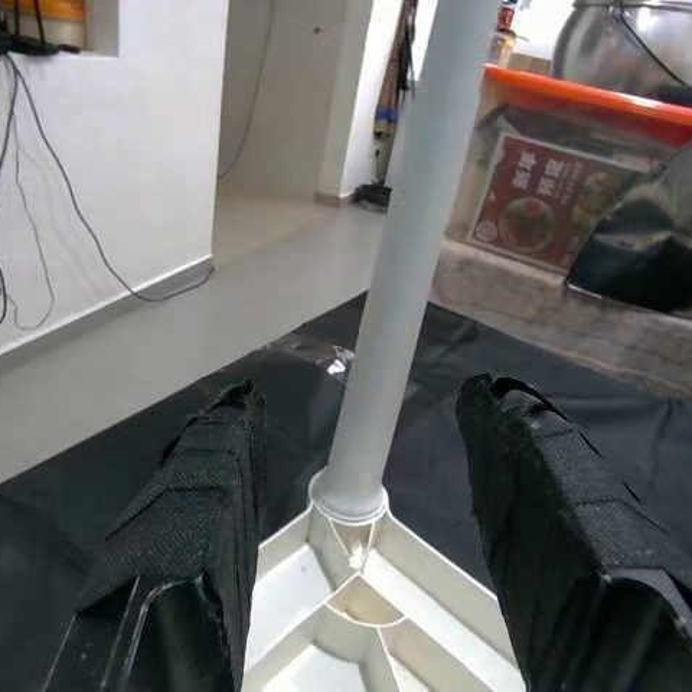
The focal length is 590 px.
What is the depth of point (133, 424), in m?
0.47
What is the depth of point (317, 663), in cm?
30.1
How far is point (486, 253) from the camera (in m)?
0.99
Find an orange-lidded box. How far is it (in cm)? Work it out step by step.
Pixel: (573, 173)
Opposite edges: (570, 263), (606, 91)
Size in pixels = √((606 - 570)² + (263 - 91)²) = 176 px
Actual size ≈ 25.8 cm
Depth = focal length × actual size / size in pixels = 590 × 25.8 / 176 = 86.5 cm
